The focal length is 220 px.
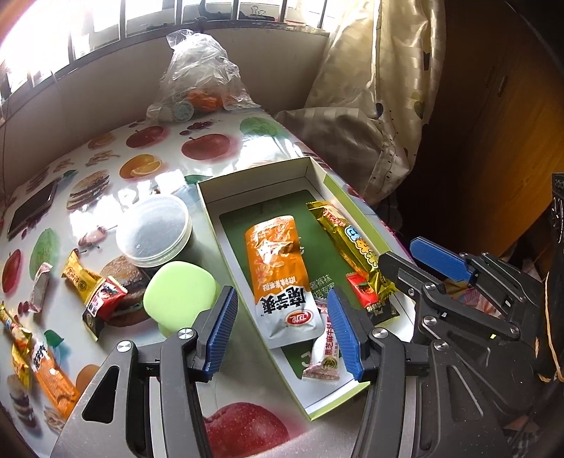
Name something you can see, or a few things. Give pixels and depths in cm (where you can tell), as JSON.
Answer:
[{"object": "dark green tub", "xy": [153, 230], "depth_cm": 15.2}, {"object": "orange packet", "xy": [53, 377]}, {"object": "fruit-patterned glossy tablecloth", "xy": [106, 154], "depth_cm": 29.7}, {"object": "container", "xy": [182, 292], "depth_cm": 12.5}]

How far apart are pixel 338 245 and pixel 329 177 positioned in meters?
0.082

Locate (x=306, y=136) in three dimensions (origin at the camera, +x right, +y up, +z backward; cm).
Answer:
(7.2, 27.8, -55.6)

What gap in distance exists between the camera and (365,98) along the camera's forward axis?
50.7 cm

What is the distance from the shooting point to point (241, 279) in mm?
199

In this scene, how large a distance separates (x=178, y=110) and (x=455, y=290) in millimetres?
1032

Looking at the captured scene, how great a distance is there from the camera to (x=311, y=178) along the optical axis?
278 millimetres

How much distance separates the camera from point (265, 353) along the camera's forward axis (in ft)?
0.541

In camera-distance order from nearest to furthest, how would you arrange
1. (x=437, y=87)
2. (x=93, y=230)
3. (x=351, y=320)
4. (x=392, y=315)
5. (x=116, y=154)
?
(x=351, y=320) < (x=392, y=315) < (x=93, y=230) < (x=116, y=154) < (x=437, y=87)

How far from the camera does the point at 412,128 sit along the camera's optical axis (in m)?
0.454

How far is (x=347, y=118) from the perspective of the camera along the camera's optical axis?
501 millimetres

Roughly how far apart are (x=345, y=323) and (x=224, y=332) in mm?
54

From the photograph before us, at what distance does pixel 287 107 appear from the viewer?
607mm

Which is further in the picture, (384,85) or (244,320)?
(384,85)

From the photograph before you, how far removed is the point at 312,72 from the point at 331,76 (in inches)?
2.86

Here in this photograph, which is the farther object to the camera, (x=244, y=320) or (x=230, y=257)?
(x=230, y=257)

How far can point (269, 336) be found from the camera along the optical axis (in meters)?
0.169

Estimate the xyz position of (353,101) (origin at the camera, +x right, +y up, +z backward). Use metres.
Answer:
(0.218, 0.404, -0.531)
